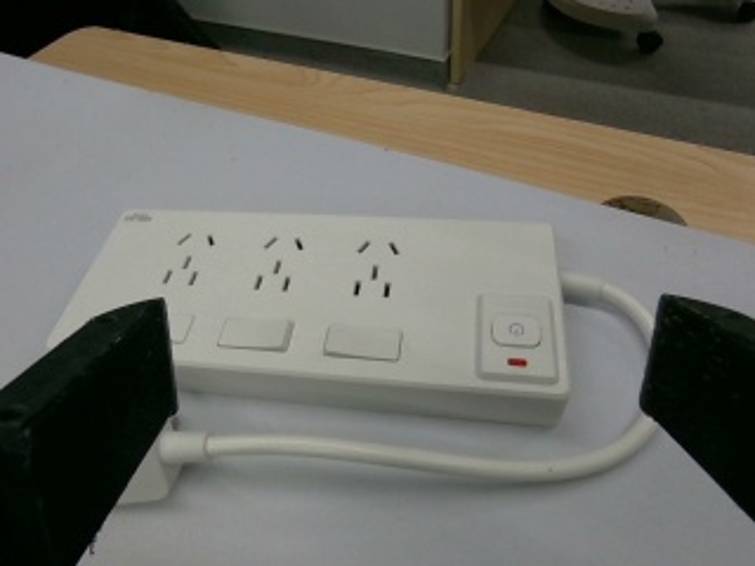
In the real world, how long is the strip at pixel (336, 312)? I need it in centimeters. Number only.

20.9

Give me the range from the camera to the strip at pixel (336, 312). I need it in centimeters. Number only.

21.1

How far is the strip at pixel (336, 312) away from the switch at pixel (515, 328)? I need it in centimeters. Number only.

7.1

